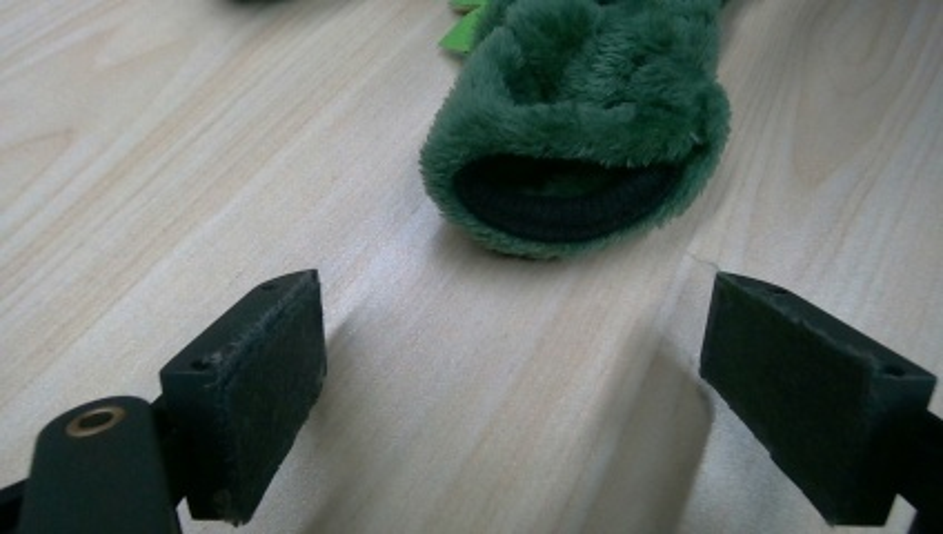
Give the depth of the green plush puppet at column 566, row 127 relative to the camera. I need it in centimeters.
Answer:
I'd say 9.5 cm.
